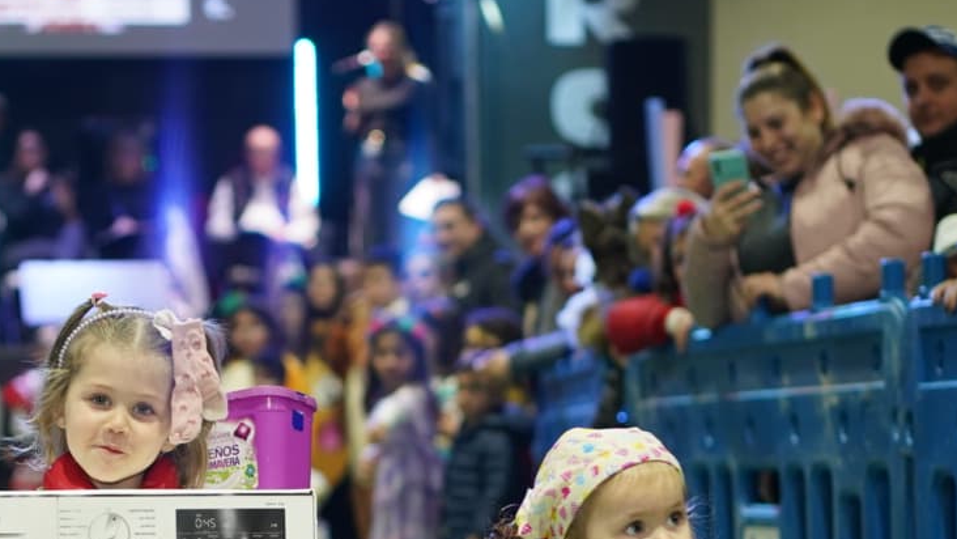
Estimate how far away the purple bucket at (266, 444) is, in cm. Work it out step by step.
Edge pixels: (207, 439), (312, 439)
Physical size ≈ 17.9 cm
Size in the image = 312 − 207 = 105 px
Focal length ≈ 2320 px
Distance = focal length × physical size ÷ size in the image = 2320 × 17.9 ÷ 105 = 395.5 cm
